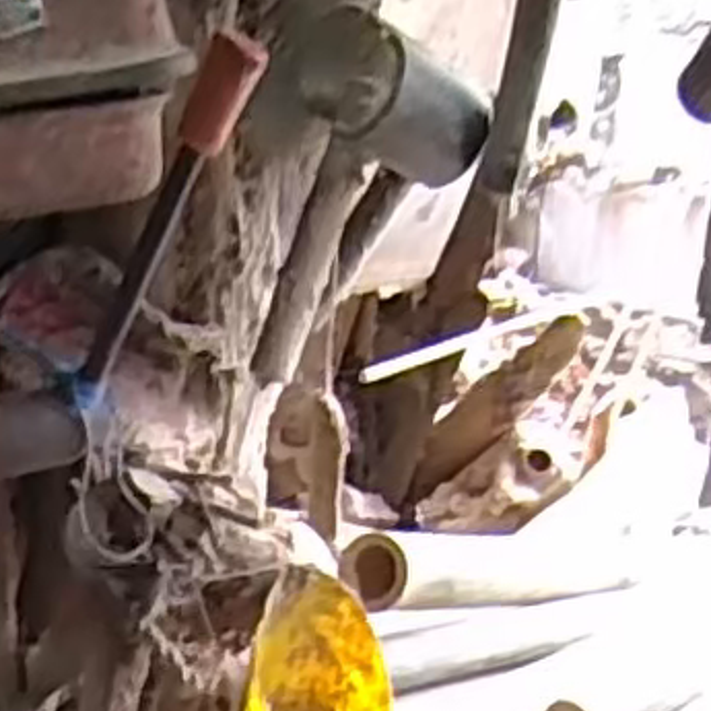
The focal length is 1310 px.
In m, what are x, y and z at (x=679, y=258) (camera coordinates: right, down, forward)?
(0.538, -0.156, 2.217)

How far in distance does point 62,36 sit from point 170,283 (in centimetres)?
60.4

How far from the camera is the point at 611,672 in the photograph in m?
1.073

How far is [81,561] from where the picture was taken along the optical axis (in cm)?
77.7

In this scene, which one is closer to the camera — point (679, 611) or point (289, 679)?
point (289, 679)

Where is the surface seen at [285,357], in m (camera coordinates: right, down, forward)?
(-0.045, 0.003, 0.846)

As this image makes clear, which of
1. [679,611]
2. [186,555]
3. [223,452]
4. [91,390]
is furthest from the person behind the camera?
[679,611]

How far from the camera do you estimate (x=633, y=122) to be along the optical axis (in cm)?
223.2

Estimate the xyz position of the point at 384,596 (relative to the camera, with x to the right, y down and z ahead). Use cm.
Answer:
(2.2, 18.3, 97.8)

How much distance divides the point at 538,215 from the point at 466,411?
34.95 inches

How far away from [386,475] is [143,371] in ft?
2.513

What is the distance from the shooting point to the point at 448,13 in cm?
125.9

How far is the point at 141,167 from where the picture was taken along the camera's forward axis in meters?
0.342

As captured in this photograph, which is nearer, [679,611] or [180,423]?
[180,423]

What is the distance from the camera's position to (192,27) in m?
0.825

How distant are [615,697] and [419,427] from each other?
602 mm

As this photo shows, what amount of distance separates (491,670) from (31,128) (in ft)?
2.705

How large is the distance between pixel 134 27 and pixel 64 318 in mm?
608

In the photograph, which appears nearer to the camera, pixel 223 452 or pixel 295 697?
pixel 295 697

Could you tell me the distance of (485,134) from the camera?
2.822ft

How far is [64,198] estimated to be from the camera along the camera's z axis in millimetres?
330

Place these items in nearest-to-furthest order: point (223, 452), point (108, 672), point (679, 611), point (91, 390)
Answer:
point (91, 390) < point (108, 672) < point (223, 452) < point (679, 611)

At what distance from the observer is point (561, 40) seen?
87.89 inches
